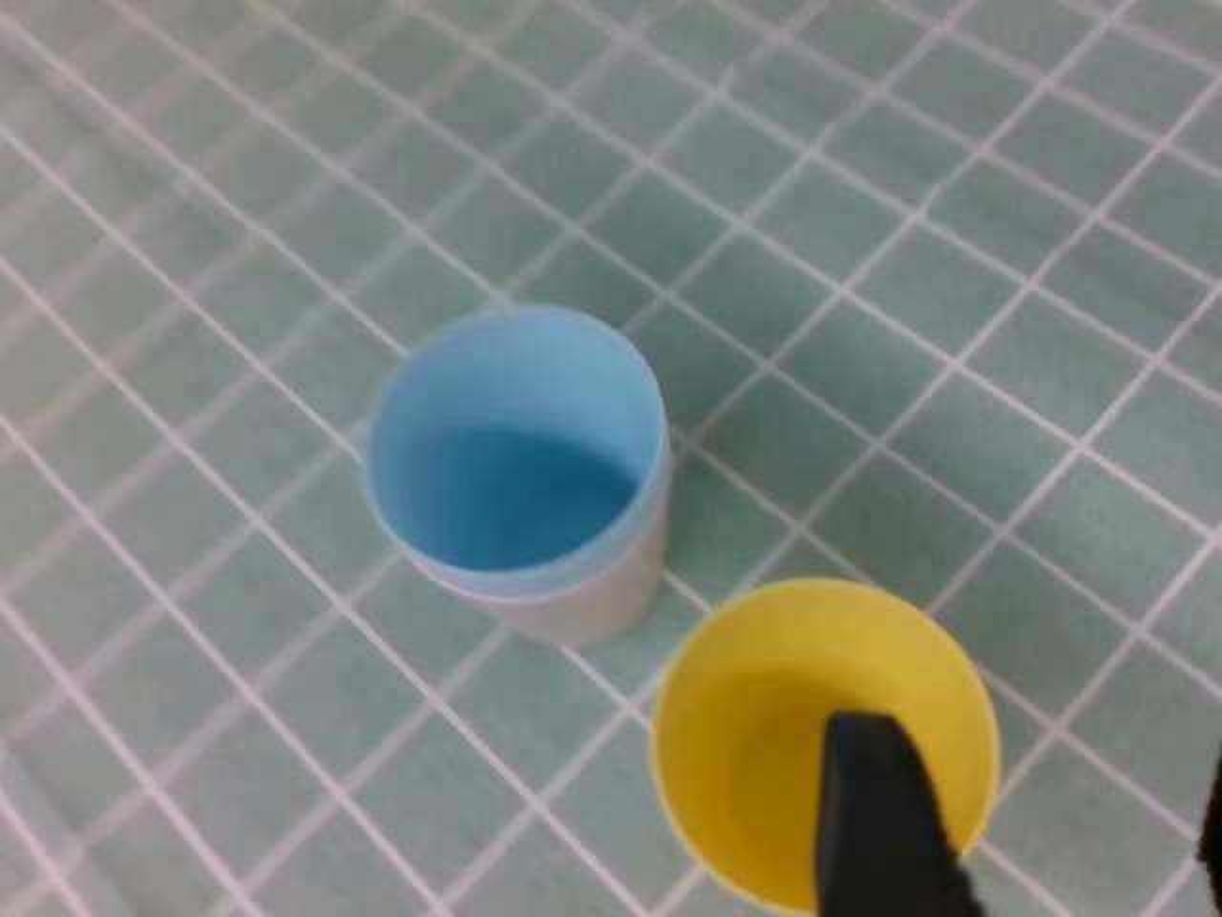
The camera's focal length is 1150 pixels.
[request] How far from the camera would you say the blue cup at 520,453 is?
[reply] The blue cup at 520,453 sits 368 mm from the camera.
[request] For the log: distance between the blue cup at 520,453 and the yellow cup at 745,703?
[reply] The estimated distance from the yellow cup at 745,703 to the blue cup at 520,453 is 107 mm.
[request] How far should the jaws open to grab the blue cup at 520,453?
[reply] The real width of the blue cup at 520,453 is roughly 80 mm.
